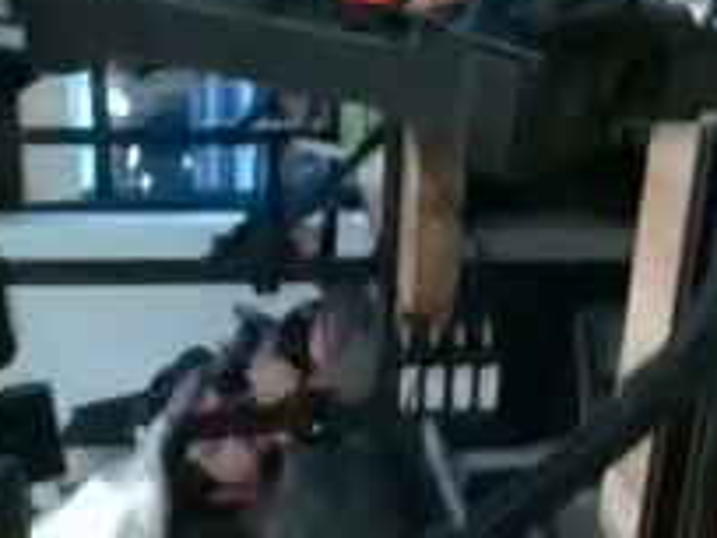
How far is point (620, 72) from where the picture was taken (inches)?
21 in or so.
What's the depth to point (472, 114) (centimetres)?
Around 52 cm.
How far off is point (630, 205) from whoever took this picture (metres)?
Estimated at 1.72 m.
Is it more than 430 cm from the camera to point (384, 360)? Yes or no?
no
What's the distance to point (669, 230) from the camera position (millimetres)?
About 690 mm from the camera.
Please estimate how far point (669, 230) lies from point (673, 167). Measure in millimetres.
38 mm
